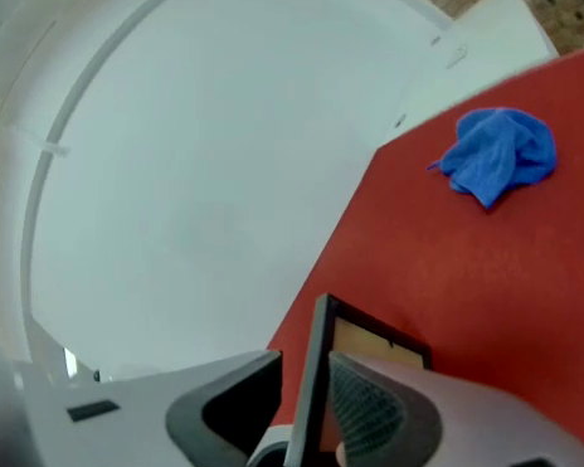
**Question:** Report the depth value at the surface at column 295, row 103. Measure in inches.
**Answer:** The depth is 25.5 in.

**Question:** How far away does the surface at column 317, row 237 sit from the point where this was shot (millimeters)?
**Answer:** It's about 677 mm away.

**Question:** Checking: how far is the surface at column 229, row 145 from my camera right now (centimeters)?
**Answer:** Maybe 63.6 cm.

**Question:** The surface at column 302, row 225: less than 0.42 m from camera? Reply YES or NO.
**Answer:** NO.

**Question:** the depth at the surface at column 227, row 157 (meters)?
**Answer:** Roughly 0.637 m.

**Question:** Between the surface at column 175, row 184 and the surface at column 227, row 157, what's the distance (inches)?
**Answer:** That's roughly 8.1 in.

